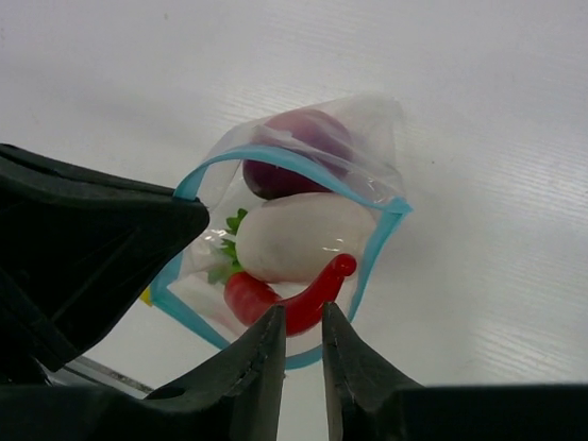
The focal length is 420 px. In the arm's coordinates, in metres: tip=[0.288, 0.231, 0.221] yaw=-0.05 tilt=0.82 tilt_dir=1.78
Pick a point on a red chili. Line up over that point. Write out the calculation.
Red chili: at (257, 302)
Where the gripper would land: (377, 261)
Gap right in the picture ≈ -0.057 m
Gap up in the picture ≈ -0.016 m
Picture right, in the arm's axes = (cos(yaw), sin(yaw)) = (cos(-0.05), sin(-0.05)) = (0.999, -0.050)
Picture up, in the arm's axes = (-sin(yaw), cos(yaw)) = (0.050, 0.999)
Move = gap right × picture right + gap up × picture up = -0.057 × (0.999, -0.050) + (-0.016) × (0.050, 0.999) = (-0.058, -0.013) m
New position = tip + move = (0.288, 0.231) + (-0.058, -0.013) = (0.230, 0.218) m
Length of the move = √((-0.058)² + (-0.013)²) = 0.059 m
Already lined up (within 0.02 m)? 0.059 ≥ 0.02, so no
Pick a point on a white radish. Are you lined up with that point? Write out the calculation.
White radish: at (326, 217)
Where the gripper would land: (377, 261)
Gap right in the picture ≈ -0.014 m
Gap up in the picture ≈ 0.034 m
Picture right, in the arm's axes = (cos(yaw), sin(yaw)) = (cos(-0.05), sin(-0.05)) = (0.999, -0.050)
Picture up, in the arm's axes = (-sin(yaw), cos(yaw)) = (0.050, 0.999)
Move = gap right × picture right + gap up × picture up = -0.014 × (0.999, -0.050) + 0.034 × (0.050, 0.999) = (-0.012, 0.035) m
New position = tip + move = (0.288, 0.231) + (-0.012, 0.035) = (0.276, 0.266) m
Length of the move = √((-0.012)² + 0.035²) = 0.037 m
Lined up (within 0.02 m)? 0.037 ≥ 0.02, so no
